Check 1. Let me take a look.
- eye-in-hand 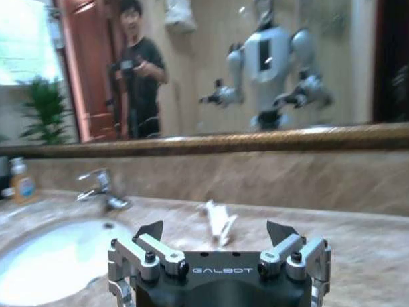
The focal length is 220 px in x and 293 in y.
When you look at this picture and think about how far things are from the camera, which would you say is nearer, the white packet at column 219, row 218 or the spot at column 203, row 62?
The white packet at column 219, row 218.
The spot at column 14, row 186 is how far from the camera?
I'd say 98.7 cm.
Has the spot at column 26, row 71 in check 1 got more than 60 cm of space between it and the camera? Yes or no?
Yes.
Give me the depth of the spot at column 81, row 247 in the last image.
I'd say 72.7 cm.
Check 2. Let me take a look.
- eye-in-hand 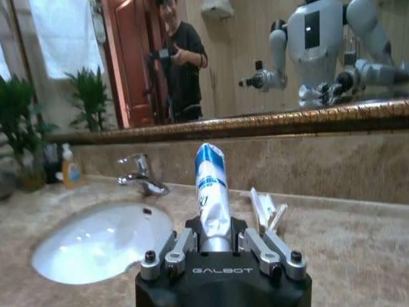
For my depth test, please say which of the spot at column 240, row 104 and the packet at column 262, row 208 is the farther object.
It's the spot at column 240, row 104.
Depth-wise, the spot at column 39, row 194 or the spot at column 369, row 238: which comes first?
It looks like the spot at column 369, row 238 is nearer.
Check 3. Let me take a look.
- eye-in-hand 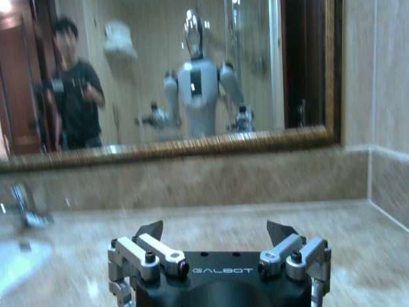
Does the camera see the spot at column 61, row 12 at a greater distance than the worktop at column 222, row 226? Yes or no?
Yes.
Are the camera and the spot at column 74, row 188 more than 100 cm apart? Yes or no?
No.
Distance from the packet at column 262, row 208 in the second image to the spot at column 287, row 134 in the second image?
It comes to 17.0 cm.
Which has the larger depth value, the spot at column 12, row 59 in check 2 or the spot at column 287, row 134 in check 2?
Probably the spot at column 12, row 59 in check 2.
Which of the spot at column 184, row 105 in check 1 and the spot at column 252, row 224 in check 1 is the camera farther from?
The spot at column 184, row 105 in check 1, by depth.
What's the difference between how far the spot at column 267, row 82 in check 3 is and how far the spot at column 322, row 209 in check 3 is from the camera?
The spot at column 267, row 82 in check 3 is farther by 204.5 cm.
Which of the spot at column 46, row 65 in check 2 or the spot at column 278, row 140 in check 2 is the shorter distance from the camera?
The spot at column 278, row 140 in check 2 is nearer.
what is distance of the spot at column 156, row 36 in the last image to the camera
293.1 cm or so.
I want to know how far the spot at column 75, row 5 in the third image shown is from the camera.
The camera is 221.0 cm from the spot at column 75, row 5 in the third image shown.
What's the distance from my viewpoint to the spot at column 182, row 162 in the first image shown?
Roughly 75.8 cm from the viewpoint.
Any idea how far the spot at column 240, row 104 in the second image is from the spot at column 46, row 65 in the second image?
Somewhere around 209.3 cm.
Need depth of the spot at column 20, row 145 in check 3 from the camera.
Close to 222.0 cm.
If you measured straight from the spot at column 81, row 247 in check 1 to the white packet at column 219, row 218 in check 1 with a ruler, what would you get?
They're about 48.1 cm apart.
